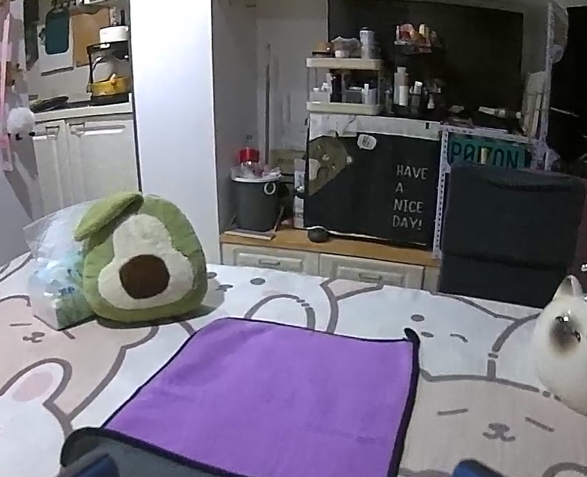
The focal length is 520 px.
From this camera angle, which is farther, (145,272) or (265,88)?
(265,88)

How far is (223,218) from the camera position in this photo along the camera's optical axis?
99.94 inches

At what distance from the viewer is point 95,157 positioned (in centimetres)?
260.1

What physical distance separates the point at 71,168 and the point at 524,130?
7.602 feet

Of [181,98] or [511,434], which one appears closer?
[511,434]

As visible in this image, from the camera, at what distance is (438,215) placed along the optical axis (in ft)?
7.409

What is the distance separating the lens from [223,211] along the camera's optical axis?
99.58 inches

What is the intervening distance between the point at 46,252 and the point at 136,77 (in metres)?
1.910

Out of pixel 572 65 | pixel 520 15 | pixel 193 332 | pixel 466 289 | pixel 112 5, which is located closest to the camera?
pixel 193 332

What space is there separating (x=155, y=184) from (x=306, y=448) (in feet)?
7.350

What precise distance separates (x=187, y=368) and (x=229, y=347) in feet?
0.210

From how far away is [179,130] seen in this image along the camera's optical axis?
2.399m

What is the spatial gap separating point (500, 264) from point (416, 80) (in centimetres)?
118.0

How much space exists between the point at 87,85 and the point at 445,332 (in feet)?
9.172

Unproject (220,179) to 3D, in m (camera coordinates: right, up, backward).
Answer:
(-0.346, 0.292, -2.473)

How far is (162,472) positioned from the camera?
391mm

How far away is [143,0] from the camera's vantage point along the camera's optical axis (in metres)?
2.218

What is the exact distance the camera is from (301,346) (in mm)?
632

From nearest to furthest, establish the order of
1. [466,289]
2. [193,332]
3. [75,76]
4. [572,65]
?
1. [193,332]
2. [466,289]
3. [572,65]
4. [75,76]

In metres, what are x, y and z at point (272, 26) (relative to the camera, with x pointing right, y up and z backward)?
(-0.105, 1.126, -2.559)

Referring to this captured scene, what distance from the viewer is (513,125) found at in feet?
7.378

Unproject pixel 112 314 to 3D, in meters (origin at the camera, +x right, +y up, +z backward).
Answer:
(-0.250, -0.098, -0.674)

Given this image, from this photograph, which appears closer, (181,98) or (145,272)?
(145,272)
